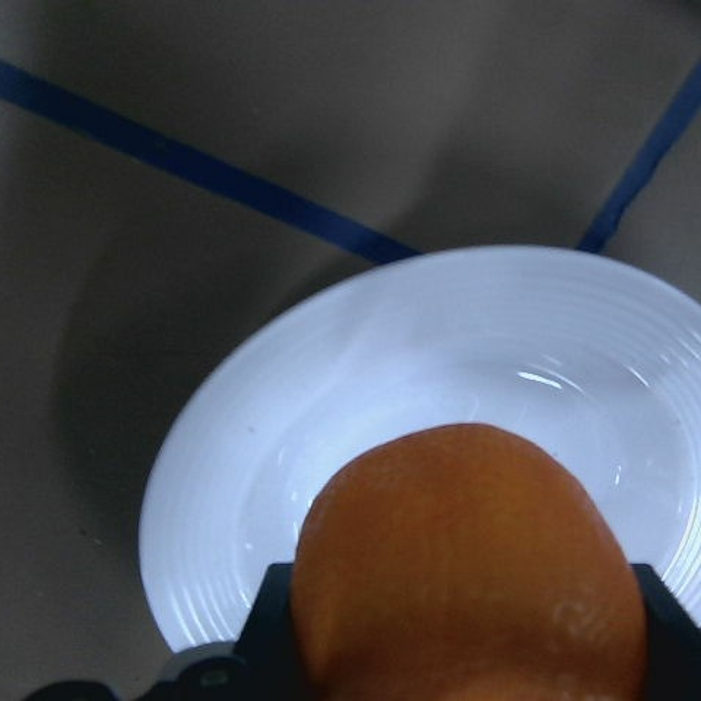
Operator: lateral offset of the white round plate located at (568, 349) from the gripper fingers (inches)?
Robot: 1.6 to the right
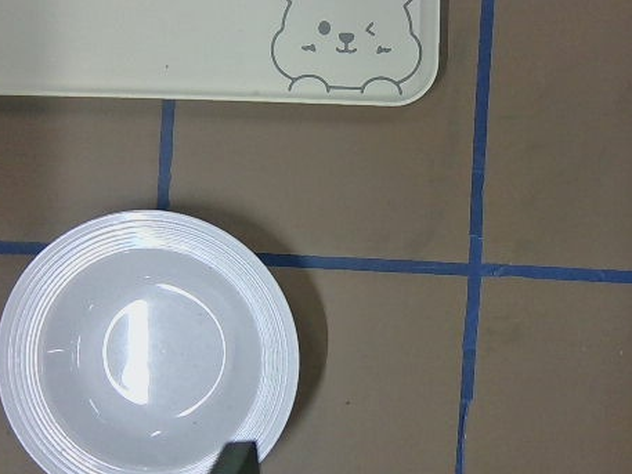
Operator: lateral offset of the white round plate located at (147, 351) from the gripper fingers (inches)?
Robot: 8.3 to the left
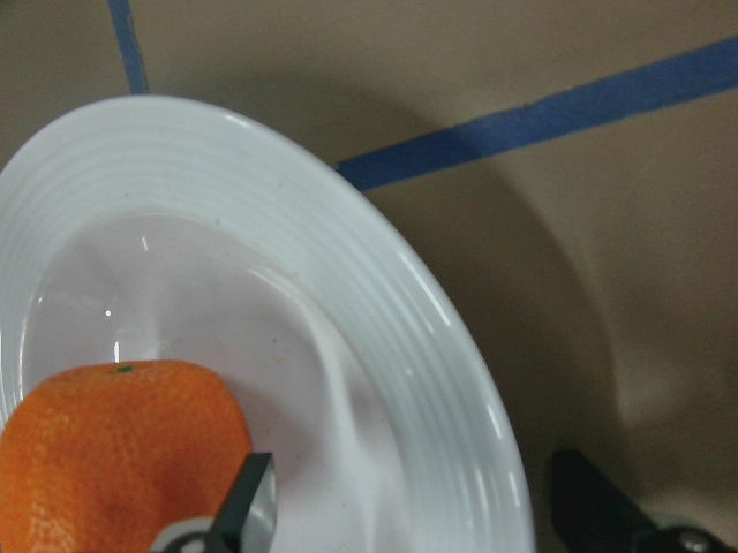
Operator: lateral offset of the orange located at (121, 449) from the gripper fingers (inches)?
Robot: 3.0 to the left
